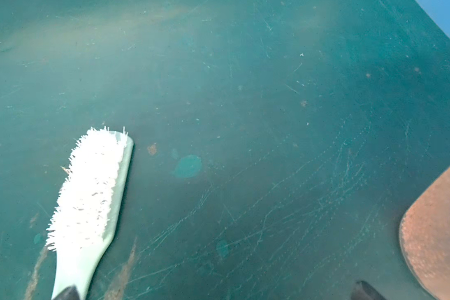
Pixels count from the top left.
Looking at the gripper, is the brush seen at (91, 205) off to its left or its right?
left
Quick check: fingertips to the brush seen at (91, 205), along the approach axis, how far?
0.071 metres
